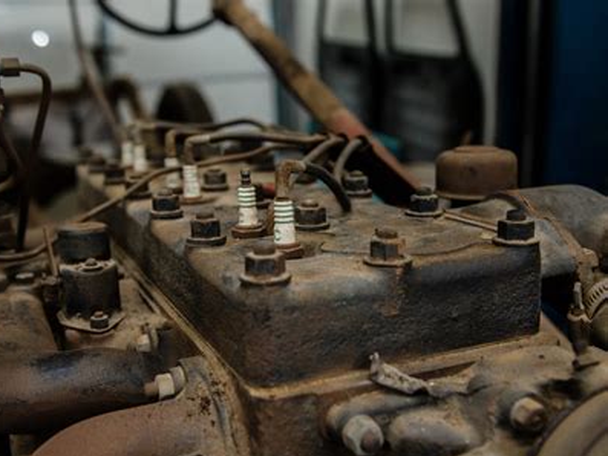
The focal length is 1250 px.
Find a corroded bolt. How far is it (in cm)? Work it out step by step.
Position in the image: (265, 265)
Opposite edges: (264, 241), (265, 285)
Apparent size = √((265 − 264)² + (285 − 241)²) = 44 px
True size ≈ 3.1 cm
Distance from the camera = focal length × true size ÷ apparent size = 1250 × 3.1 ÷ 44 = 88.1 cm
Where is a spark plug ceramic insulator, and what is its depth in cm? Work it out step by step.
Position in the image: (247, 210)
Opposite edges: (245, 170), (248, 237)
Apparent size = √((248 − 245)² + (237 − 170)²) = 67 px
True size ≈ 5.4 cm
Distance from the camera = focal length × true size ÷ apparent size = 1250 × 5.4 ÷ 67 = 100.7 cm
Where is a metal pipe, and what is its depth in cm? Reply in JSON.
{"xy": [29, 368], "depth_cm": 94.9}
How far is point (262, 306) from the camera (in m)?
0.851
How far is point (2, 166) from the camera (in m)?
1.188
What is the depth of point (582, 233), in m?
1.056
